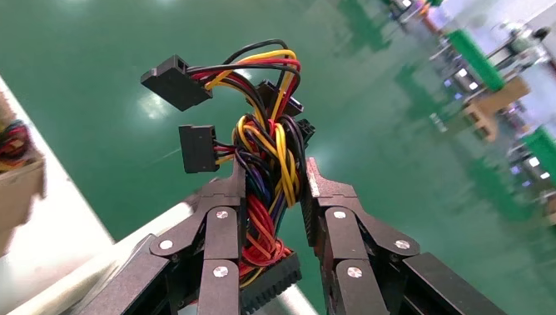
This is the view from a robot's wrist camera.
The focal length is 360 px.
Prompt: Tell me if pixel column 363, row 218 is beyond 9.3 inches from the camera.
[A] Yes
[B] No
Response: B

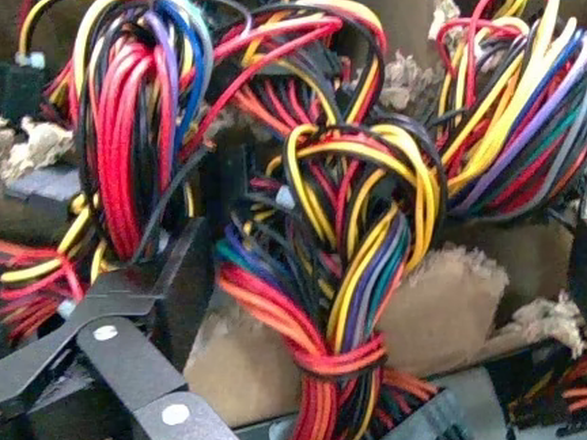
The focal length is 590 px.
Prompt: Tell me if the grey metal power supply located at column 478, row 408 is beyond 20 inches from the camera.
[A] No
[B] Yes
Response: A

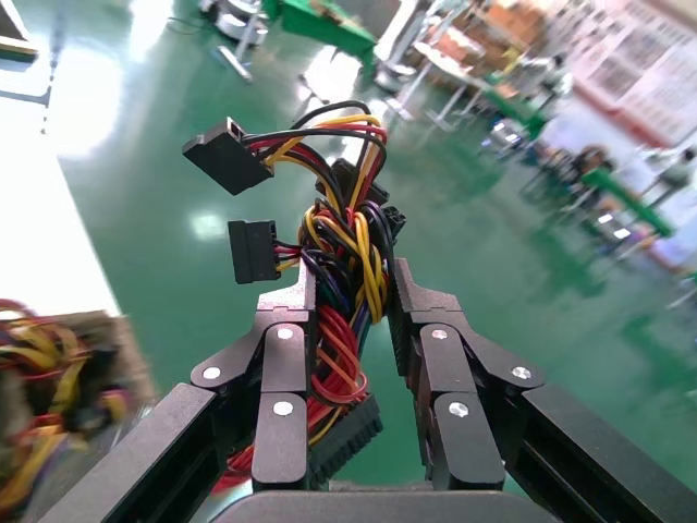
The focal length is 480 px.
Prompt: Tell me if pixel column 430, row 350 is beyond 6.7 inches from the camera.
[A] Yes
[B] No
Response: B

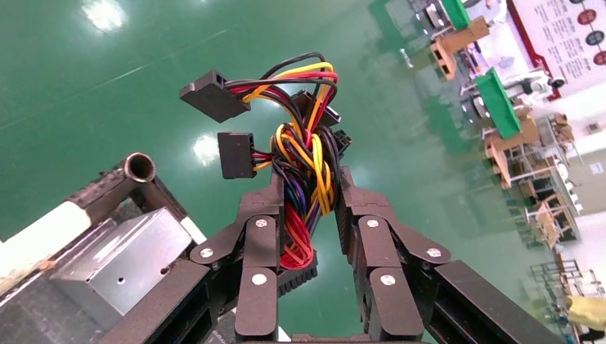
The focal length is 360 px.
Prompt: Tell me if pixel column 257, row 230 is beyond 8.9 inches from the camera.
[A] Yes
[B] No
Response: B

